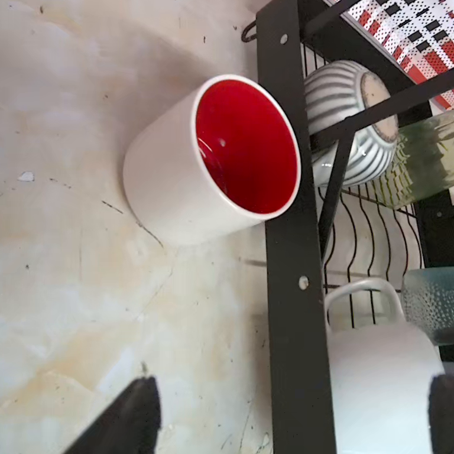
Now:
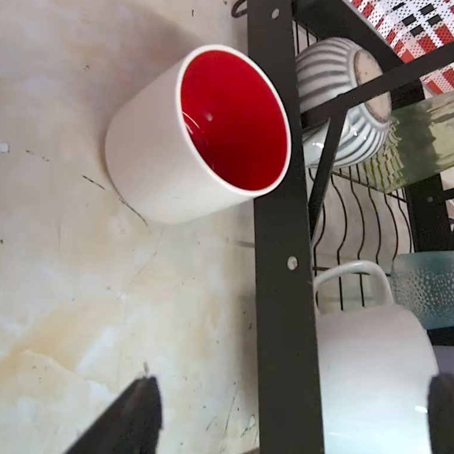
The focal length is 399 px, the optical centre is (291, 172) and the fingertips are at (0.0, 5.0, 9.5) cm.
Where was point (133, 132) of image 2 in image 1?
[150, 158]
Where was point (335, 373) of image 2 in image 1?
[347, 390]
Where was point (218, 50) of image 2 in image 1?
[231, 79]
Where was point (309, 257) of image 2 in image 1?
[320, 276]
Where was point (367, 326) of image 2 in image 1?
[378, 343]
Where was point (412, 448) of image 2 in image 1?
out of view
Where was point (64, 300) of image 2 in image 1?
[85, 322]
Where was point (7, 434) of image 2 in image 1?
[33, 452]
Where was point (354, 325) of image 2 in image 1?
[366, 342]
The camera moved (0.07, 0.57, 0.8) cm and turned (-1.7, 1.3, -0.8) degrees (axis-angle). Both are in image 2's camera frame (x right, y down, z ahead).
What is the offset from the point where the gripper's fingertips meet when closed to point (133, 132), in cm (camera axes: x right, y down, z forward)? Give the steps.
Same point in image 1: (150, 158)
Lens distortion: small, but non-square pixels can throw off triangulation
Depth: about 21.7 cm
Right of the camera: about -8.6 cm
Down from the camera: about -2.0 cm
From the fingertips = (right, down, depth) - fingertips = (-8.6, -2.0, 21.7) - (0.0, 5.0, 9.5) = (-8.6, -7.0, 12.2) cm
Would closing now pinch that exact spot? no
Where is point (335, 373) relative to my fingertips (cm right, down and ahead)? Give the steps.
Same point in image 1: (347, 390)
Lens distortion: small
Without the rotation = (347, 390) rotated by (1.7, -1.3, 0.8) degrees = (334, 375)
Parallax in y = 375 - 373 = 2 px, too small to triangulate
Depth: about 24.1 cm
Right of the camera: about 2.7 cm
Down from the camera: about 11.4 cm
From the fingertips = (right, down, depth) - fingertips = (2.7, 11.4, 24.1) - (0.0, 5.0, 9.5) = (2.7, 6.4, 14.6) cm
Would closing now pinch that exact spot? no
